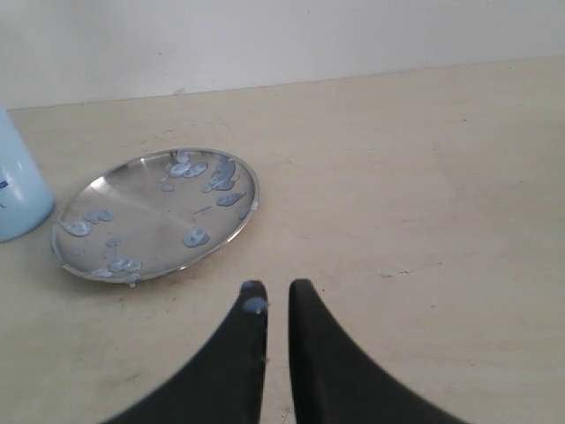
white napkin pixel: white napkin not found
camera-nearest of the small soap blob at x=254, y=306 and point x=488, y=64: the small soap blob at x=254, y=306
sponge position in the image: sponge not visible
